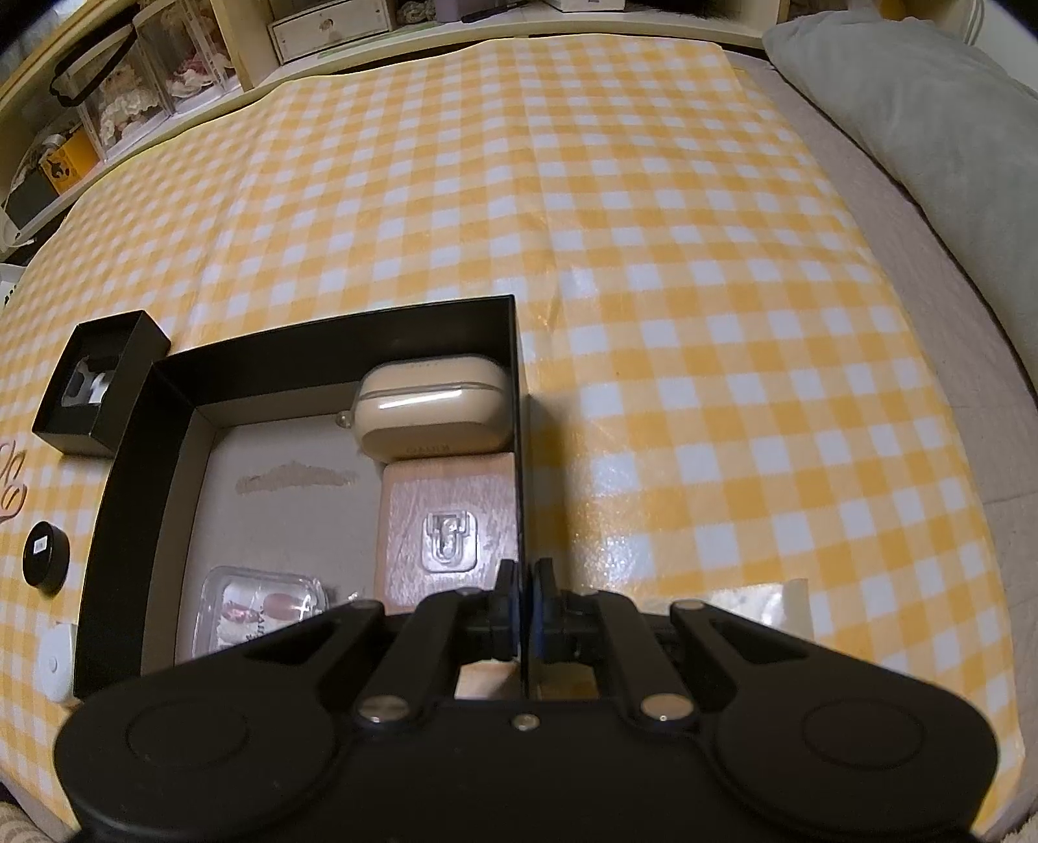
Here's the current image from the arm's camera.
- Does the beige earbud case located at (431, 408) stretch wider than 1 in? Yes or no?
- yes
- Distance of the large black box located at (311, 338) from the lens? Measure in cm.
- 20 cm
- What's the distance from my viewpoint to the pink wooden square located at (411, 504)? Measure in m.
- 0.20 m
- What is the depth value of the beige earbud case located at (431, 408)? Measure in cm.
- 19 cm
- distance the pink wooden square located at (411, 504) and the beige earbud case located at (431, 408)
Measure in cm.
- 4 cm
